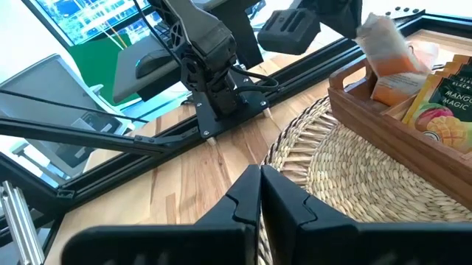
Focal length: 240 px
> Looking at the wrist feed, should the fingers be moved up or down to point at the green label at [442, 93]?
up
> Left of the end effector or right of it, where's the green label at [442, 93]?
right
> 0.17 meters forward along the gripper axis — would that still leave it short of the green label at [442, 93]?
no
